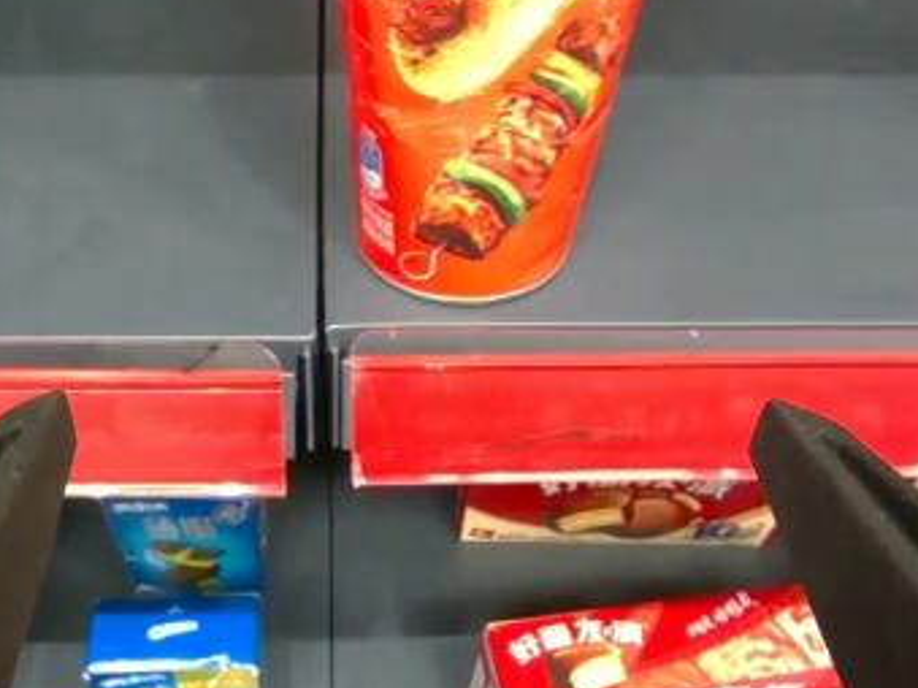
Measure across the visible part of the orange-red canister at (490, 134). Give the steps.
Actual span ≈ 6.5 cm
Endpoints: (353, 134), (602, 134)
Span in the image = 602 - 353 = 249 px
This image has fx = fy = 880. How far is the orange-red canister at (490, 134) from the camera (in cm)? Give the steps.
Distance = focal length × actual span / span in the image = 880 × 6.5 / 249 = 23.0 cm
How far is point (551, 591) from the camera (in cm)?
62.1
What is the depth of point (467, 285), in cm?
25.0
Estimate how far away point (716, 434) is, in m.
0.26
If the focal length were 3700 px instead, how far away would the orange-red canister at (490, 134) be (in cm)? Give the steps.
Distance = focal length × actual span / span in the image = 3700 × 6.5 / 249 = 96.6 cm
